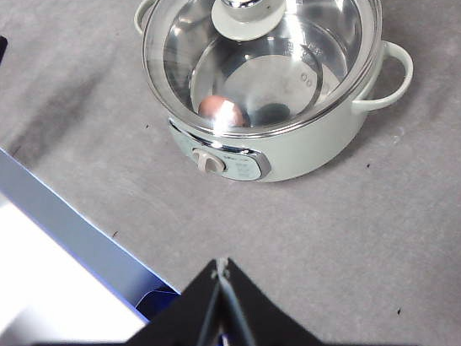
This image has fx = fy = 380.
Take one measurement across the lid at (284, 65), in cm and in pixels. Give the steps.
Actual span ≈ 22.8 cm
Edges: (145, 65), (371, 65)
Apparent span = 371 − 145 = 226 px
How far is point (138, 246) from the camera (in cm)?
48.7
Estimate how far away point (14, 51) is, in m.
0.647
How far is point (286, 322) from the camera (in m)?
0.088
